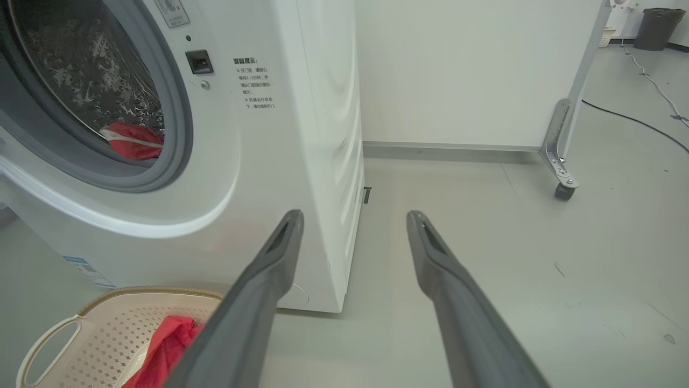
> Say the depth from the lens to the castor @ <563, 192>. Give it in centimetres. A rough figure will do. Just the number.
69
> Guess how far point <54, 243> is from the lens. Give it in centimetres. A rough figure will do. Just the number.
47
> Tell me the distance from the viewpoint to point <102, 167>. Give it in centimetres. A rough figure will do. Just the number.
38
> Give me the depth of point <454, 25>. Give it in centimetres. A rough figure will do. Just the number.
63
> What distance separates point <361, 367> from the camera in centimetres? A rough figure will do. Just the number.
42
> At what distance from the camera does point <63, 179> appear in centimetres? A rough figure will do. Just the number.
38
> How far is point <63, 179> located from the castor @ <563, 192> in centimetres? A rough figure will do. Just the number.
105
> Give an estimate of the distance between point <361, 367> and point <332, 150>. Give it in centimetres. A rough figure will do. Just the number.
35
